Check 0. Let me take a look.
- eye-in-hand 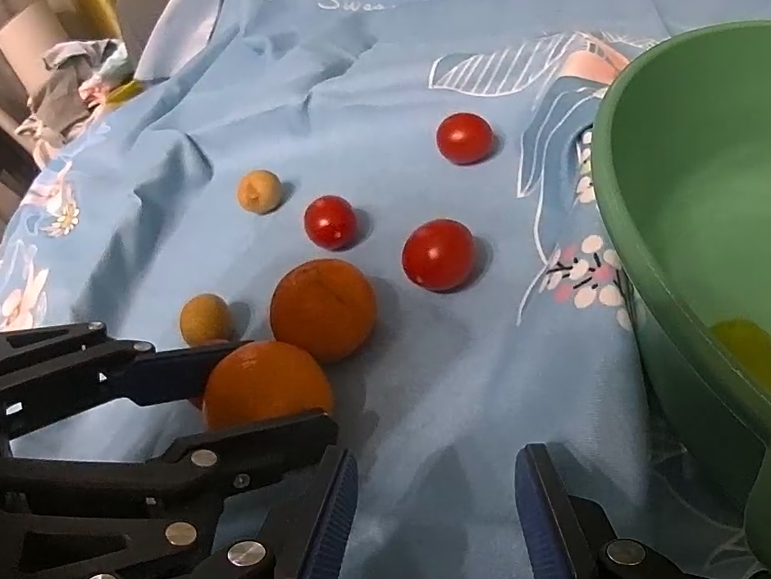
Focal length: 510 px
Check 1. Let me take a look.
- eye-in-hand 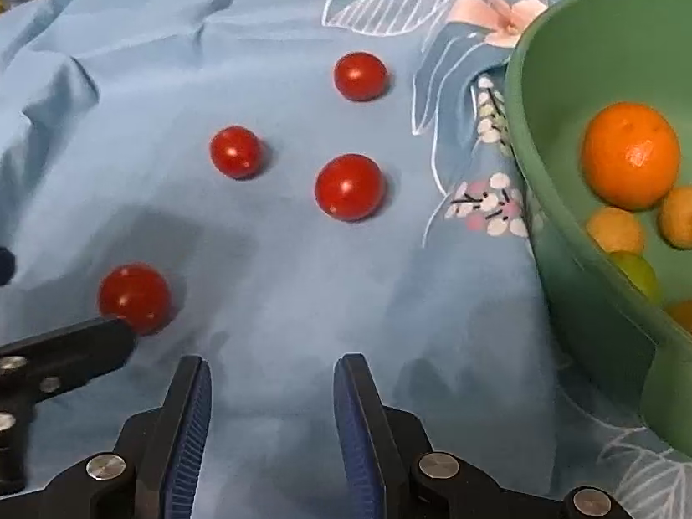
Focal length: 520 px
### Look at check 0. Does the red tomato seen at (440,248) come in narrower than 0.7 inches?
no

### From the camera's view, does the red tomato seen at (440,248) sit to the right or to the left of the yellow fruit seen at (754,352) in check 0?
left

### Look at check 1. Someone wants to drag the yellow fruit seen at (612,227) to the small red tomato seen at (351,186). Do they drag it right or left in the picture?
left

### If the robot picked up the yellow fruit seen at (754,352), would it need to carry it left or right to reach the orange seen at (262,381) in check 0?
left

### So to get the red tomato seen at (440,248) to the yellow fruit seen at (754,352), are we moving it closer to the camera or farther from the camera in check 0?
closer

